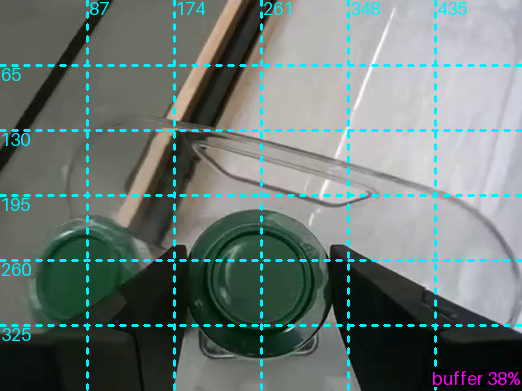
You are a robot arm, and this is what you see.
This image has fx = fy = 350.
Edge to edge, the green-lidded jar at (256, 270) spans 4 cm.
